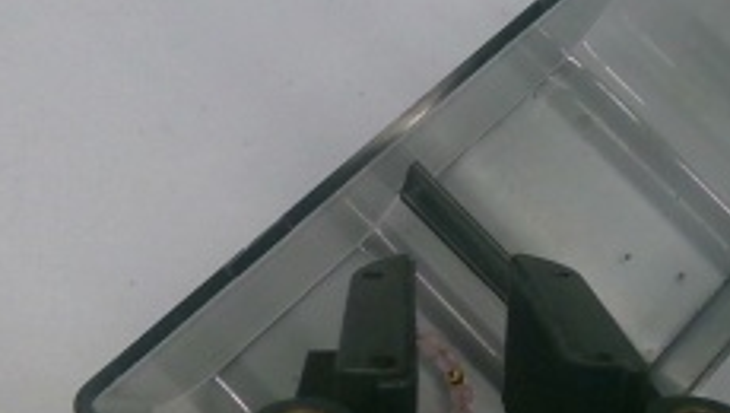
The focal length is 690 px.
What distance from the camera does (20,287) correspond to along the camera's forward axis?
0.132 meters

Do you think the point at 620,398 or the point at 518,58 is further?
the point at 518,58

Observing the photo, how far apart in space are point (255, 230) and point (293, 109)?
0.027m

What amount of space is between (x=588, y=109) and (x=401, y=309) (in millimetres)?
89

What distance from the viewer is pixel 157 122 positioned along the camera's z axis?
14.5 cm

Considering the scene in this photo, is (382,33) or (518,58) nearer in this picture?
(518,58)

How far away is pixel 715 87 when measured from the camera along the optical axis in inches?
6.13

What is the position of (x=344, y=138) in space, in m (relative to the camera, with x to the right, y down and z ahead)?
(-0.004, -0.014, 0.147)

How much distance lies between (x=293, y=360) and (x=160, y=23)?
0.077 meters

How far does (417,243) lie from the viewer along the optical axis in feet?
0.450

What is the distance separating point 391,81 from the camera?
0.498ft

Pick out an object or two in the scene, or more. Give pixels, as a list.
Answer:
- box (192, 351)

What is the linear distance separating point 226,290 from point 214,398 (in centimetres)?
4.4

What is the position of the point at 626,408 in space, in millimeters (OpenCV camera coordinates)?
(27, 21, 69)

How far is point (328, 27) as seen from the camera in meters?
0.155

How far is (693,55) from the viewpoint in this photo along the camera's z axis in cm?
15.8

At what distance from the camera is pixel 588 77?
0.154 metres

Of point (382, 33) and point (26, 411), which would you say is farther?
point (382, 33)
